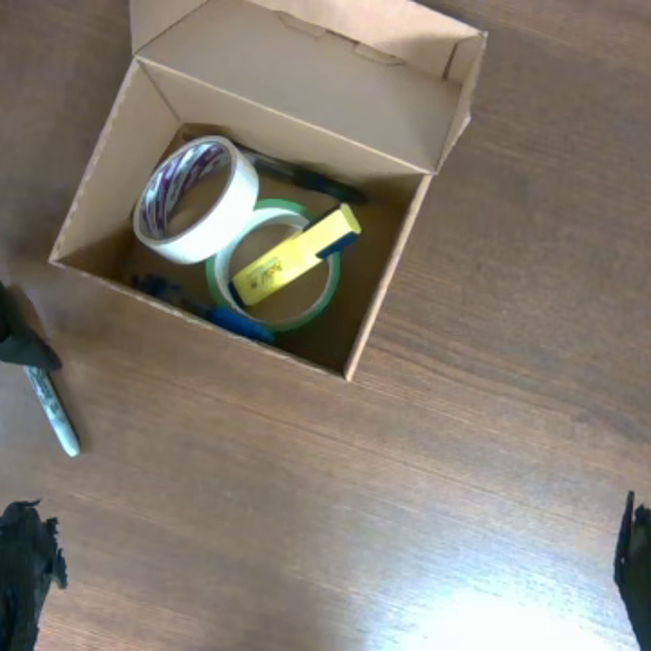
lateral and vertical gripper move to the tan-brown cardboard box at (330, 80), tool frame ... 0.8cm left / 5.7cm up
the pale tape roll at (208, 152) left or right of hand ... Left
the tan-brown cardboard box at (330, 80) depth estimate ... 39.0cm
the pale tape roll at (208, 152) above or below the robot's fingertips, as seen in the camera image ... Above
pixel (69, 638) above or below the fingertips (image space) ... Below
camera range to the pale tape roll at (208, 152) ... 41.9cm
